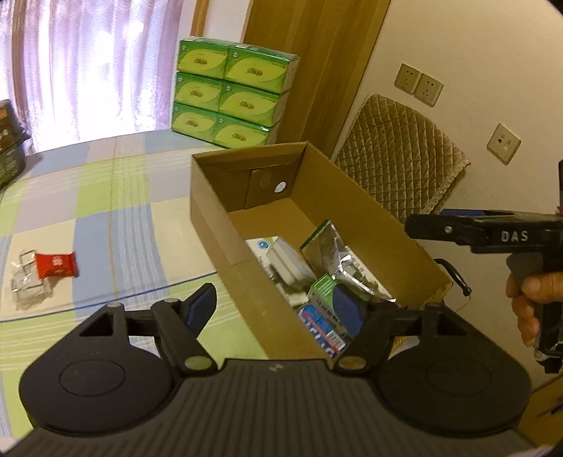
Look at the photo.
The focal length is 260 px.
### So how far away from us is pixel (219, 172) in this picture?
Close to 38.0 cm.

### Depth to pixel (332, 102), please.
The camera is 85.8 cm from pixel (332, 102).

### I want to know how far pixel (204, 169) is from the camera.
Roughly 36.1 cm.

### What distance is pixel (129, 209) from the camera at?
I'd estimate 40.7 cm.

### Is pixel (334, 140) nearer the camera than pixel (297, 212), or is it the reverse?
Pixel (297, 212) is nearer.

